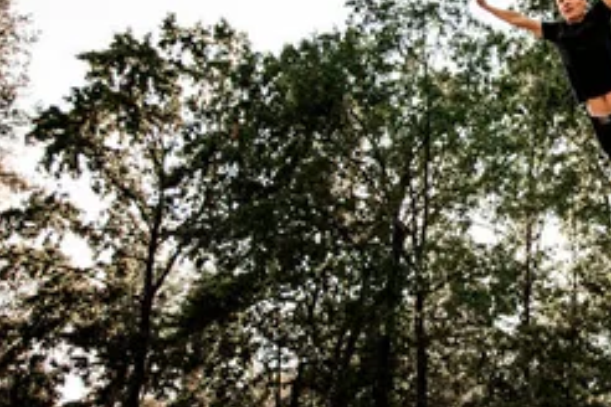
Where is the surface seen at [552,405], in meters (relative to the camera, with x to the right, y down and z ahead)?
(5.61, 4.67, 14.23)

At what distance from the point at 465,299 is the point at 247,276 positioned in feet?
16.2

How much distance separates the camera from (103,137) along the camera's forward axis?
16824mm

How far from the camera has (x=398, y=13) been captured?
17.5 meters

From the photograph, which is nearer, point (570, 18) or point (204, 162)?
point (570, 18)

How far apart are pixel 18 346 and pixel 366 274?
25.6 feet

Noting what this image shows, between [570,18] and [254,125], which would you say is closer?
[570,18]

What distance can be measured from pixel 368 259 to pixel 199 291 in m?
3.84

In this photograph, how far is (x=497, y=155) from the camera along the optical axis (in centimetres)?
1572

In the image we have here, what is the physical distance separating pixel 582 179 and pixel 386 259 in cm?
493

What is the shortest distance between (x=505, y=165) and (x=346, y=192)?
4296 mm

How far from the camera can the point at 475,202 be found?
16.5 m

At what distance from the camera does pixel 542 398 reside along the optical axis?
46.7 ft

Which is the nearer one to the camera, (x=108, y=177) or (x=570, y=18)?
(x=570, y=18)

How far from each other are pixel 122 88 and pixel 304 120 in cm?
402

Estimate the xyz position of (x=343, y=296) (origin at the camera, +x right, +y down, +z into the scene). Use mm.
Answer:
(1043, 2342, 16844)

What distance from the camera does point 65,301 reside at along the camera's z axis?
16661mm

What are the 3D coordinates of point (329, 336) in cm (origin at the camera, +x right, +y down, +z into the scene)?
(69, 340, 1725)

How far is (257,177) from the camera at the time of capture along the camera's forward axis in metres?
16.2

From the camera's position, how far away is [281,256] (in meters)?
15.6

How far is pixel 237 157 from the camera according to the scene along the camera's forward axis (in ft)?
53.6
